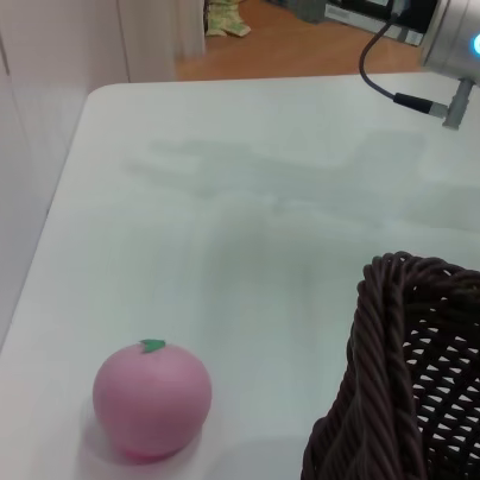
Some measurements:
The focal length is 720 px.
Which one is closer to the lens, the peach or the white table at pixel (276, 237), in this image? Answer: the peach
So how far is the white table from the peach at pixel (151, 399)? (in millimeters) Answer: 235 millimetres
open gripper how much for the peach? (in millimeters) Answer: 65 millimetres
